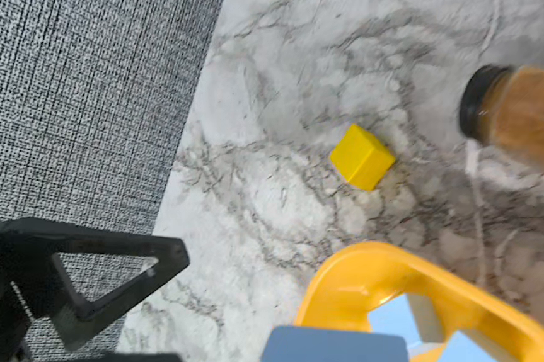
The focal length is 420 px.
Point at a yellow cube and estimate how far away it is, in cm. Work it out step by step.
Pixel: (362, 158)
Edge pixels: (339, 143), (383, 175)
Apparent size = sqrt((383 - 339)^2 + (175 - 143)^2) = 54 px
True size: about 3.9 cm
Distance = focal length * true size / apparent size = 420 * 3.9 / 54 = 30.3 cm
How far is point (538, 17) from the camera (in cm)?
26.9
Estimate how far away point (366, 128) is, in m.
0.343
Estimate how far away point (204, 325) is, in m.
0.434
